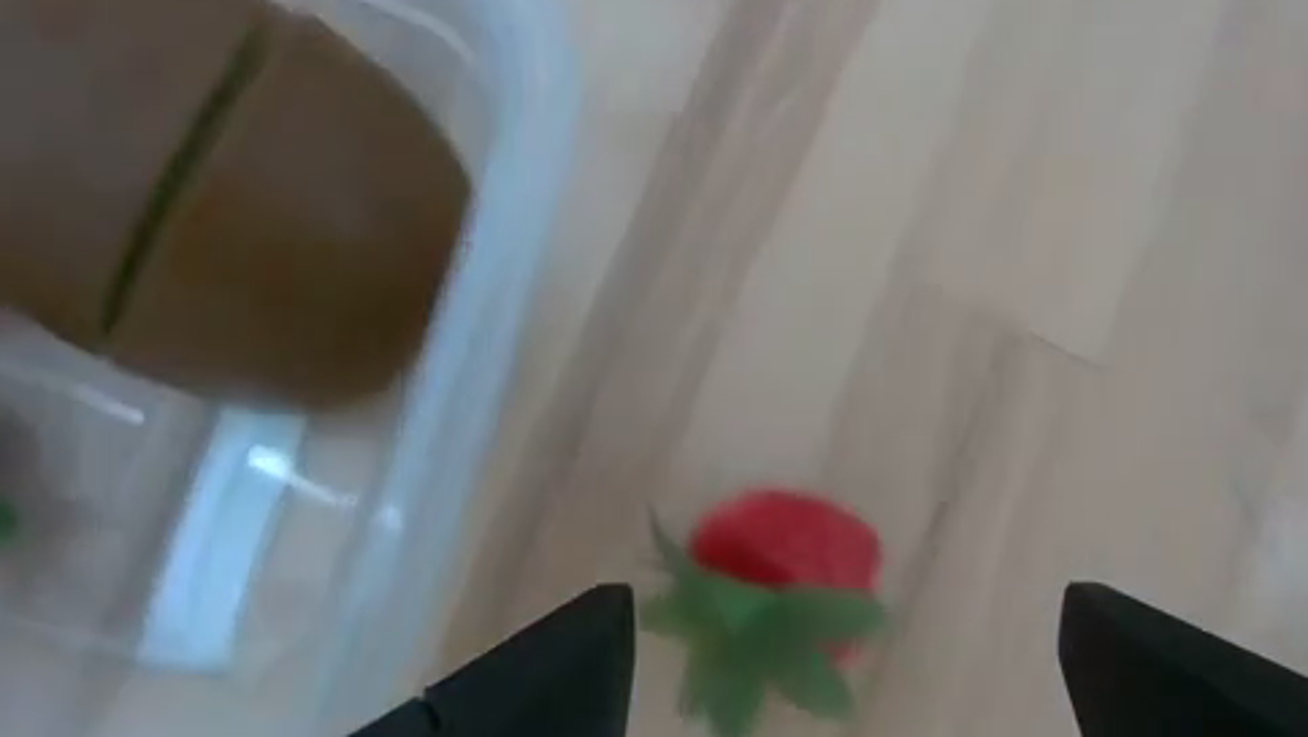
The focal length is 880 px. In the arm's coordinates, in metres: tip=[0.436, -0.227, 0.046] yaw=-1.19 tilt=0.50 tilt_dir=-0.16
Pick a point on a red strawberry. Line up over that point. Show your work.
Red strawberry: at (778, 537)
Going straight down, the gripper lands at: (768, 609)
Gap right in the picture ≈ 0.002 m
Gap up in the picture ≈ 0.012 m
Picture right, in the arm's axes = (cos(yaw), sin(yaw)) = (cos(-1.19), sin(-1.19)) = (0.372, -0.928)
Picture up, in the arm's axes = (-sin(yaw), cos(yaw)) = (0.928, 0.372)
Move = gap right * picture right + gap up * picture up = 0.002 * (0.372, -0.928) + 0.012 * (0.928, 0.372) = (0.012, 0.003) m
Target = tip + move = (0.436, -0.227) + (0.012, 0.003) = (0.448, -0.224) m
Length of the move = sqrt(0.012^2 + 0.003^2) = 0.012 m
Lined up already (within 0.02 m)? 0.012 < 0.02, so yes
